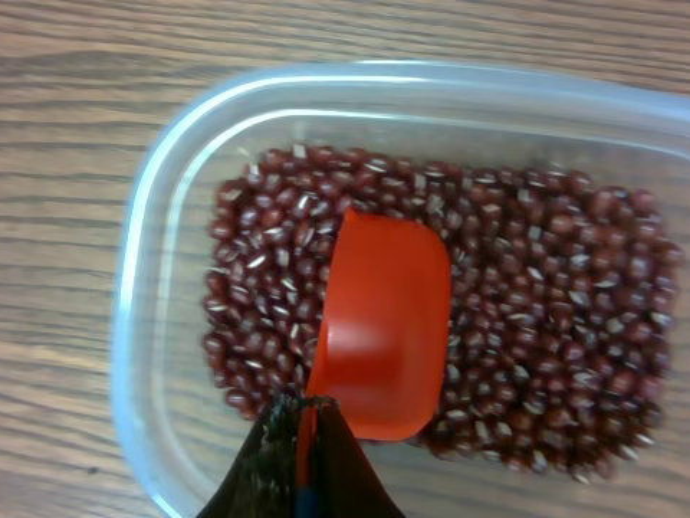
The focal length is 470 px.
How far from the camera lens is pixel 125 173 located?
0.572 ft

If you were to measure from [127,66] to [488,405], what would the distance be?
0.177 meters

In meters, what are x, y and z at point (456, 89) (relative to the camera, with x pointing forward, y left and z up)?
(0.169, -0.040, 0.060)

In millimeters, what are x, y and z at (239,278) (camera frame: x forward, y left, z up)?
(149, 34, -6)

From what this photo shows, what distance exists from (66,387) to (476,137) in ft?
0.605

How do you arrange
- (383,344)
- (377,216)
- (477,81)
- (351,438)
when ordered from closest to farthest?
(351,438) → (383,344) → (377,216) → (477,81)

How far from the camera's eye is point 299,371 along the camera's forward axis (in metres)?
0.147

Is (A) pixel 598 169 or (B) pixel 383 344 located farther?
(A) pixel 598 169

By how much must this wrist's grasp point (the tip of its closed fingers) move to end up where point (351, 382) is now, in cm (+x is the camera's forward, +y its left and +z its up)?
(2.5, -0.8, 0.3)

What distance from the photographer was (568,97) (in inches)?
6.74

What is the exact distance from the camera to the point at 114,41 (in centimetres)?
17.3

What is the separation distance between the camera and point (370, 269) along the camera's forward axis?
126mm

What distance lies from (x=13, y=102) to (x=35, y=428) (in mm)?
129

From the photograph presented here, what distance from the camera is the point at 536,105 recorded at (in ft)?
0.562

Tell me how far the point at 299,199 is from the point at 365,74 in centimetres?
5.7

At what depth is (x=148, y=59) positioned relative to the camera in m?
0.173

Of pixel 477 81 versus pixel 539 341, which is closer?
pixel 539 341

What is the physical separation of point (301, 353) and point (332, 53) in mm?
110

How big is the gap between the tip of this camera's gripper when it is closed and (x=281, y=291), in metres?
0.059

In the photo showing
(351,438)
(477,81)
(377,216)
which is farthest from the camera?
(477,81)

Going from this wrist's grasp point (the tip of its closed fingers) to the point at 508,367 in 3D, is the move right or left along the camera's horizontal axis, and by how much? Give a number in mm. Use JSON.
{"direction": "right", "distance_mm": 57}

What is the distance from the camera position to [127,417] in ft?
0.571

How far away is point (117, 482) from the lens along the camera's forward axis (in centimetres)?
17.8

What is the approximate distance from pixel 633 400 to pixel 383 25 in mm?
149

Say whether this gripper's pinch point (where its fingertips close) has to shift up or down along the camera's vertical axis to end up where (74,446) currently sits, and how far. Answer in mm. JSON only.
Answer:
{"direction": "down", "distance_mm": 40}

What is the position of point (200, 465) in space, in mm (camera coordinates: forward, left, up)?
(178, 56, -80)

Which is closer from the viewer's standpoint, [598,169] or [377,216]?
[377,216]
